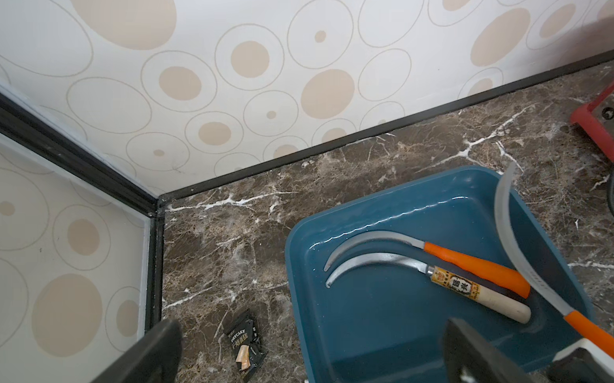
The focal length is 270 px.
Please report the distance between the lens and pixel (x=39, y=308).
36.1 cm
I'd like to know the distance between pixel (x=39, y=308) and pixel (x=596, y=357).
59.4 cm
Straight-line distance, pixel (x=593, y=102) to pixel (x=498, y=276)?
33.9 cm
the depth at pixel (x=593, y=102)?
44.0 cm
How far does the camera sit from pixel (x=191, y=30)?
34.8 cm
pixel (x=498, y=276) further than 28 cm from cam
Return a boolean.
true
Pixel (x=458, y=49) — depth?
47.8 cm
